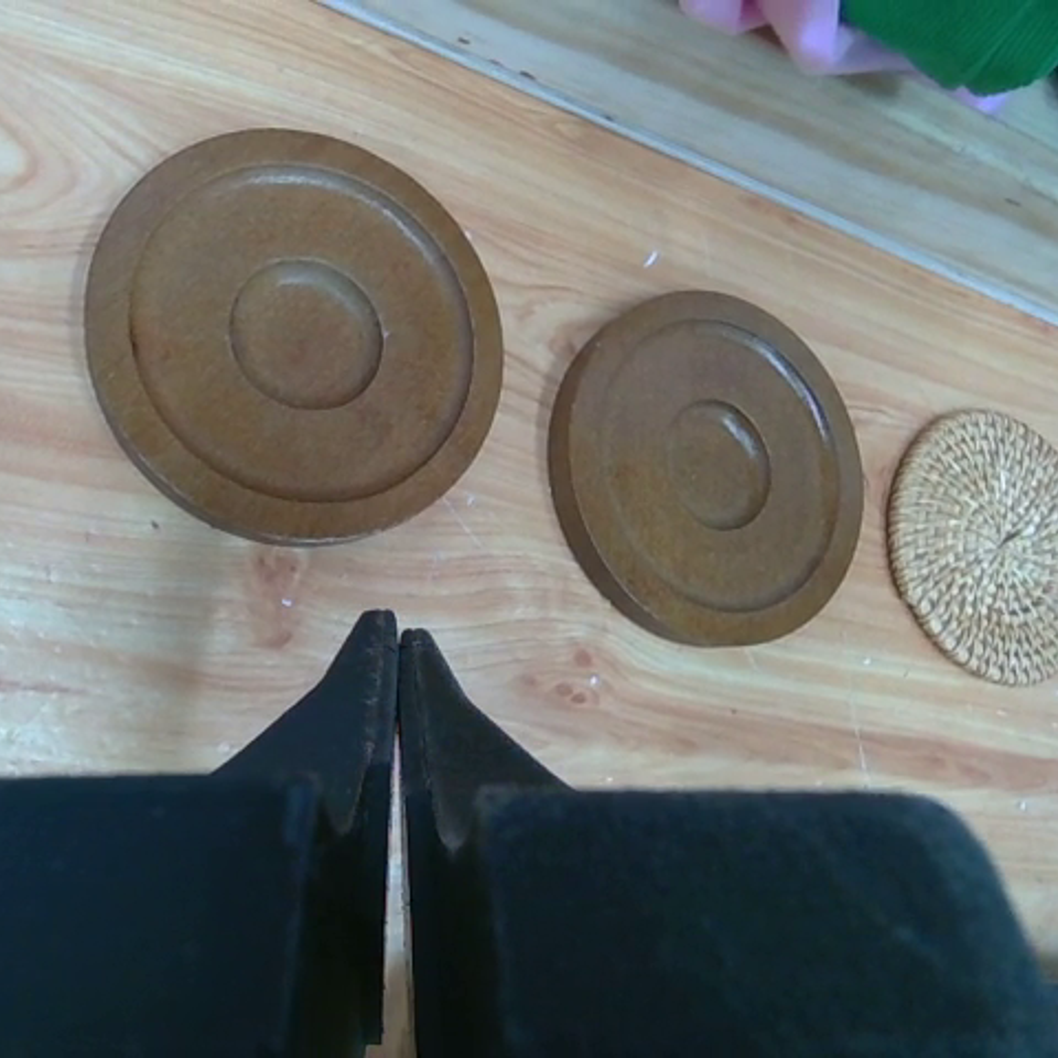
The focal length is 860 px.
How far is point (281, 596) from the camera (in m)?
0.220
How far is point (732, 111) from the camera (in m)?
0.255
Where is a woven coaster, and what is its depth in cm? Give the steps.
Pixel: (988, 516)
Opposite edges: (990, 413), (990, 679)
Size in pixels = 679 - 413 = 266 px
Actual size ≈ 9.6 cm
Distance from the camera = focal length · actual size / size in pixels = 860 · 9.6 / 266 = 31.0 cm
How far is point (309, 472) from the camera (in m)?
0.218
